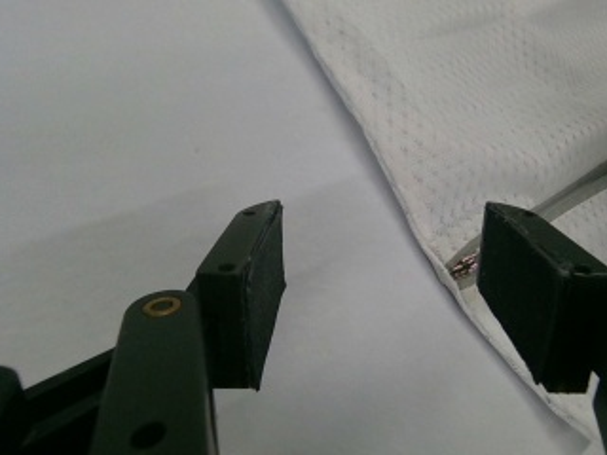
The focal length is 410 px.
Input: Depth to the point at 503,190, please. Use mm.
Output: About 182 mm.
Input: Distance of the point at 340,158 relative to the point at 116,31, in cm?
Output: About 9.9 cm.
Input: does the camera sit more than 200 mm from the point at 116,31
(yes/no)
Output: No.
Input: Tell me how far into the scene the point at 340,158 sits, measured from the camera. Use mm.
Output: About 169 mm.
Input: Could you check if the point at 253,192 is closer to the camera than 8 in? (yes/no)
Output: Yes.
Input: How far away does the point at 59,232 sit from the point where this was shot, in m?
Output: About 0.135 m.
